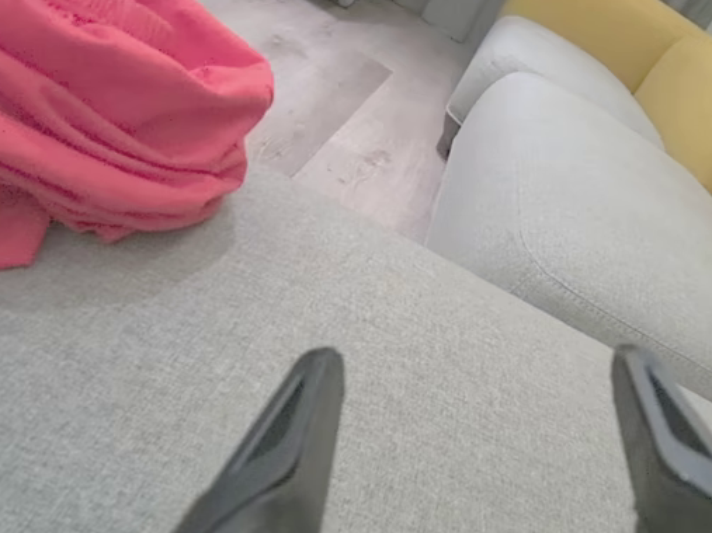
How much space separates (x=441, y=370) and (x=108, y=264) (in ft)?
0.483

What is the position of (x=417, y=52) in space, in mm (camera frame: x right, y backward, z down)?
(253, -2783, -849)

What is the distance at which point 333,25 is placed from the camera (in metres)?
2.433

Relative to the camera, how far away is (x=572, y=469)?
29.5cm

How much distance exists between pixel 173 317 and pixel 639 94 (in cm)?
264.3

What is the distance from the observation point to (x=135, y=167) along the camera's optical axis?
27.8cm

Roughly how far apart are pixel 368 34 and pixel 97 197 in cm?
247.4

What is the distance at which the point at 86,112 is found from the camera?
0.258m

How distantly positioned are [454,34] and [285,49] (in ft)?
5.954

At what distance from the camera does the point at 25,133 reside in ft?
0.799

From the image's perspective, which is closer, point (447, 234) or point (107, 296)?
point (107, 296)

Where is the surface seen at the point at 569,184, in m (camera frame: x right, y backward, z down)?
(0.268, -0.842, -0.104)

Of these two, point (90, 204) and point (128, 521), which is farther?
point (90, 204)

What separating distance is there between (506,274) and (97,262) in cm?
45.0

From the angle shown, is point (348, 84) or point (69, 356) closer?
point (69, 356)

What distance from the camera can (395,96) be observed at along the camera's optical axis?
7.021 ft

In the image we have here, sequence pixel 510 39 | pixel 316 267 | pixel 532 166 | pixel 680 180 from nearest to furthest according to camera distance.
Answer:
pixel 316 267 < pixel 532 166 < pixel 680 180 < pixel 510 39

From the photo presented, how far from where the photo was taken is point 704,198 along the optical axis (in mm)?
1233

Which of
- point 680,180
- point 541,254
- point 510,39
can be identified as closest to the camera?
point 541,254

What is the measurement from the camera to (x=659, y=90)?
2362mm

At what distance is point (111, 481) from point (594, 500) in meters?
0.194

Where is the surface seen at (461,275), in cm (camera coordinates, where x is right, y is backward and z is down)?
(6.9, -44.3, 0.6)

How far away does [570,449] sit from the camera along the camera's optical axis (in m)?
0.308
